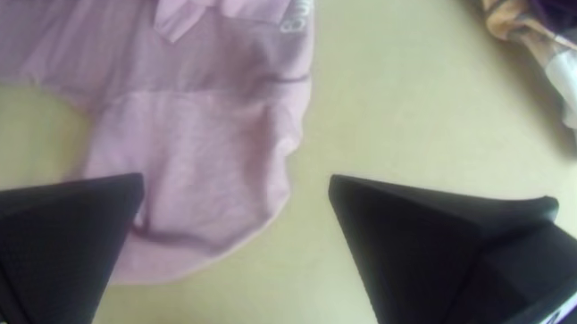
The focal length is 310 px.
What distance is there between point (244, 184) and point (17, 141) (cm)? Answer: 25.2 centimeters
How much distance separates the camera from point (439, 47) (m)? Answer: 0.212 meters
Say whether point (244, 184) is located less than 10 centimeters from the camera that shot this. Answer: Nope
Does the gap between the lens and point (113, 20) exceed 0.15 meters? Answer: Yep
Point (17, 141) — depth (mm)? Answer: 228 millimeters
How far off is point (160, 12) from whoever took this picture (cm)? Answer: 22.4 centimeters
